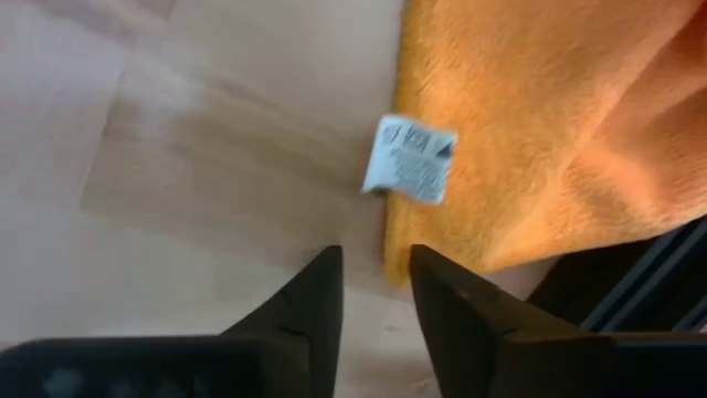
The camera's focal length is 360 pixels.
left-right and up-down from the tool axis to the white care label near (413,148) (millimetres; count right and down as positive): [5, -36]
fingertip offset to the orange towel near (563,81) (millimetres; positive means right and down and forward): [45, -51, 2]
lens-to-white care label near (413,148) distance (millimetres): 88
